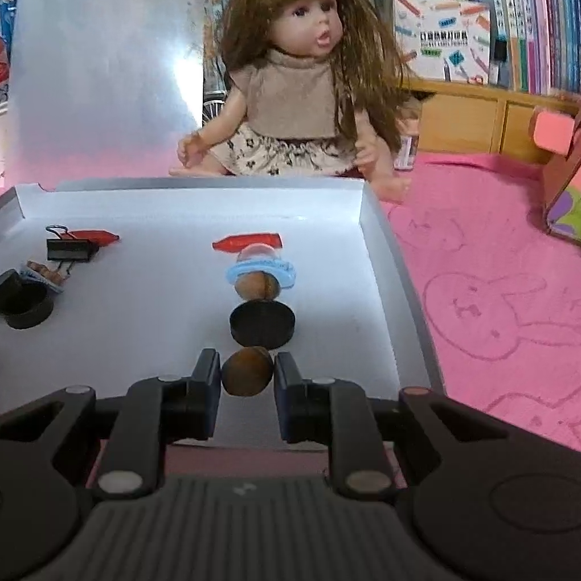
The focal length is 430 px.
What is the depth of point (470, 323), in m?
0.22
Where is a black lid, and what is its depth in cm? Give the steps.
Location: (265, 323)
Opposite edges: (229, 319), (294, 328)
Apparent span = √((294 − 229)² + (328 − 319)²) = 66 px
True span ≈ 3.4 cm
Depth = focal length × true span / apparent span = 430 × 3.4 / 66 = 22.2 cm
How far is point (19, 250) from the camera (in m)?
0.29
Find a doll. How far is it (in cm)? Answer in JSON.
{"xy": [318, 99], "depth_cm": 36.3}
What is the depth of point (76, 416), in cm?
7.5
